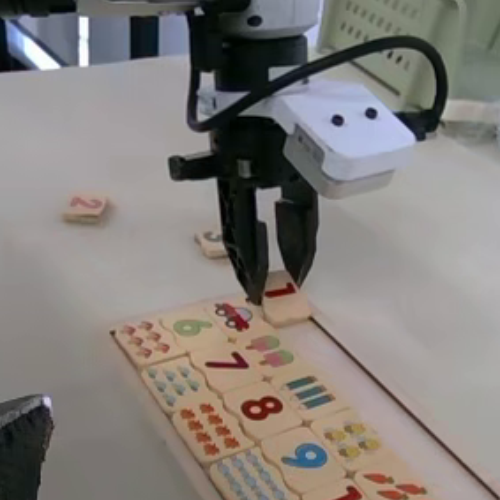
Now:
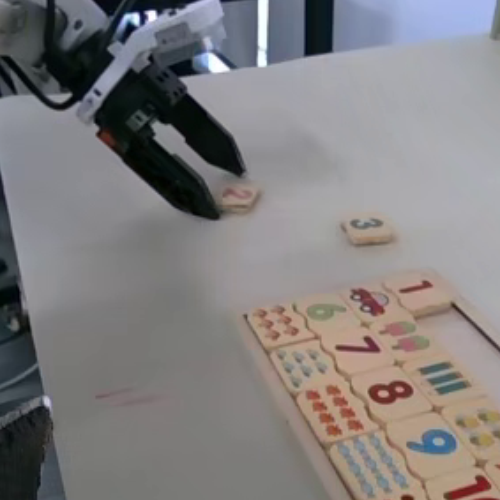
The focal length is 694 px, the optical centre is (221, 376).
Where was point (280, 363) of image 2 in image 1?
[151, 381]
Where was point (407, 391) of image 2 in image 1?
[277, 406]
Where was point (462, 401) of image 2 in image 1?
[328, 415]
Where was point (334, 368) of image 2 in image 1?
[206, 385]
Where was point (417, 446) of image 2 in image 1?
[292, 460]
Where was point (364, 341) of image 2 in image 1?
[233, 357]
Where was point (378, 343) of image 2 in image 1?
[246, 359]
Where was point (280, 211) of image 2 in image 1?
[132, 221]
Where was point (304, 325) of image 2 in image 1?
[173, 342]
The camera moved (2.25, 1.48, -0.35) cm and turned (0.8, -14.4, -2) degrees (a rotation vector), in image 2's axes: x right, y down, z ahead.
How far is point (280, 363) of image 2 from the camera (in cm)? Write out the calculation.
Same point in image 1: (151, 381)
Lens distortion: small
Corrected for the turn = (151, 381) rotated by (-0.8, 14.4, 2) degrees = (326, 391)
Parallax in x = 326 - 280 = 46 px
Pixels from centre = 326 - 221 = 105 px
Depth = (focal length * move right - pixels from centre * move ahead) / parallax = (694 * 2.25 - 105 * (-0.35)) / 46 = (1561.5 - (-36.75)) / 46 = 1598.25 / 46 = 34.7 cm
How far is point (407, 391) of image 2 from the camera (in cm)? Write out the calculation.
Same point in image 1: (277, 406)
Lens distortion: small
Corrected for the turn = (277, 406) rotated by (-0.8, 14.4, 2) degrees = (459, 423)
Parallax in x = 459 - 407 = 52 px
Pixels from centre = 459 - 221 = 238 px
Depth = (focal length * move right - pixels from centre * move ahead) / parallax = (694 * 2.25 - 238 * (-0.35)) / 52 = (1561.5 - (-83.3)) / 52 = 1644.8 / 52 = 31.6 cm
